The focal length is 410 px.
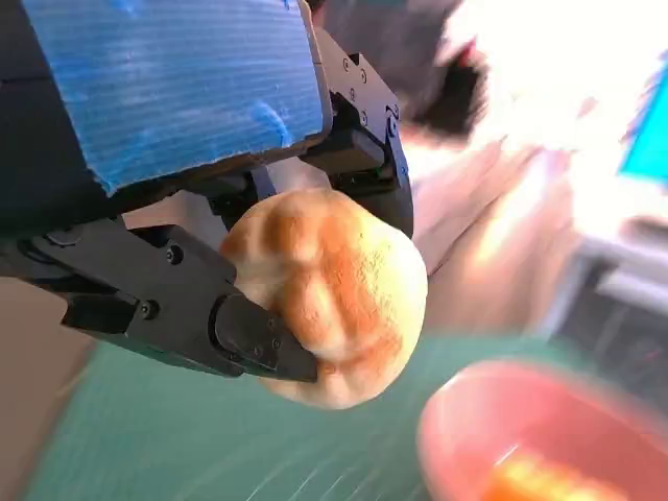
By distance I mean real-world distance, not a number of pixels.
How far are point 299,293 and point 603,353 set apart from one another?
1.037 metres

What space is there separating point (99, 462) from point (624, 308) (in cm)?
98.0

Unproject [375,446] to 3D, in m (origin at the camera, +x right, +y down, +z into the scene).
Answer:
(0.039, 0.177, 0.373)

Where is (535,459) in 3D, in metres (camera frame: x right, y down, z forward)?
(0.167, 0.170, 0.332)

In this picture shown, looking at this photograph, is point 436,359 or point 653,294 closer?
point 436,359

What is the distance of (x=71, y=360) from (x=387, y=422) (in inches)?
12.52

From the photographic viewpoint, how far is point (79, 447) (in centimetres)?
32.1

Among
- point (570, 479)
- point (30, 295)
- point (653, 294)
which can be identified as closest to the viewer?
point (570, 479)

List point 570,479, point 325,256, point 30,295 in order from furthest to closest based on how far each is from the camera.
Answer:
point 30,295 > point 570,479 > point 325,256

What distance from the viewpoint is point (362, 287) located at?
4.47 inches

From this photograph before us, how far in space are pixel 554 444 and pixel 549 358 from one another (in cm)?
26.1

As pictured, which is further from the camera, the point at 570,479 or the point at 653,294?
the point at 653,294

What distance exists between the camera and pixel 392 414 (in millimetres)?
412

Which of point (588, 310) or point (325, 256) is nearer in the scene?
point (325, 256)

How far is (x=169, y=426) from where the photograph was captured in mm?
353

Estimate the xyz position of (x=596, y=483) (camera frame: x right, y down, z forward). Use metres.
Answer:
(0.200, 0.175, 0.307)

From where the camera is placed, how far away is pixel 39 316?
0.447m

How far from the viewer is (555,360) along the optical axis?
22.02 inches

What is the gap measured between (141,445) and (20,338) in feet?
0.635

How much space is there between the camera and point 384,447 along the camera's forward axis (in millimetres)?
373

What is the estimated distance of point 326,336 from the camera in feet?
0.368

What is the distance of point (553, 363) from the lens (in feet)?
1.804

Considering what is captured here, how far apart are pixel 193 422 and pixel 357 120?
341mm
